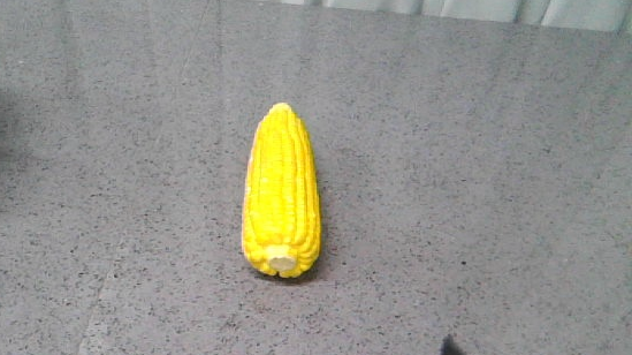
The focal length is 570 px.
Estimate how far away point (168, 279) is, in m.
0.367
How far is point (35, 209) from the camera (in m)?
0.406
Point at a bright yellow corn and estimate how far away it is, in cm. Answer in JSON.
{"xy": [282, 202], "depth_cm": 35.9}
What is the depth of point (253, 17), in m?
0.654
